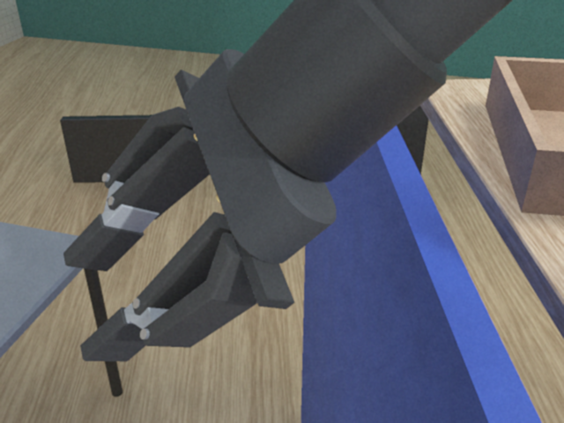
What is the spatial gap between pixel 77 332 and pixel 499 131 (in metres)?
1.333

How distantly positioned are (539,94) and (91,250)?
0.745 metres

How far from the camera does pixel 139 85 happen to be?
131.72 inches

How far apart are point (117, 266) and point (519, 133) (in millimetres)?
1532

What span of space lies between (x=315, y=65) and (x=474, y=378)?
142 mm

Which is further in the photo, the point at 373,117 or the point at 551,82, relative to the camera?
the point at 551,82

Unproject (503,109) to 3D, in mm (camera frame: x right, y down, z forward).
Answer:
(284, -131, 767)

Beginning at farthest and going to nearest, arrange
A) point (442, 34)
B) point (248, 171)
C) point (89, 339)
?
point (89, 339)
point (248, 171)
point (442, 34)

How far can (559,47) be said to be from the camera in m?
3.242

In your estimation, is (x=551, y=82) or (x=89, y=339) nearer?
(x=89, y=339)

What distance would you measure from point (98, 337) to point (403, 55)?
0.612 ft

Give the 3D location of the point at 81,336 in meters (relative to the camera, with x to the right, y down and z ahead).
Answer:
(-0.564, 0.351, 1.682)

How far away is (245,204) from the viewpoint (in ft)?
0.740

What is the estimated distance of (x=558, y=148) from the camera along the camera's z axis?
1.979ft

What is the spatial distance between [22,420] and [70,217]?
0.916 metres

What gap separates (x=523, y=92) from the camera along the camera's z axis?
0.859 metres

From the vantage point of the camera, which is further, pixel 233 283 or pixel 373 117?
pixel 233 283

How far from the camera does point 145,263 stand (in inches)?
77.32

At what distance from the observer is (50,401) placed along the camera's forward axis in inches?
58.63

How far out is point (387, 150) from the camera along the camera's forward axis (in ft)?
1.375

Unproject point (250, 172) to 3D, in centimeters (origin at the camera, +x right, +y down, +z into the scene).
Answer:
(-1.2, -1.5, 22.7)

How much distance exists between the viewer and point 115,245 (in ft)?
1.024

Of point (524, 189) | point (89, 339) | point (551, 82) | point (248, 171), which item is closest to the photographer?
point (248, 171)
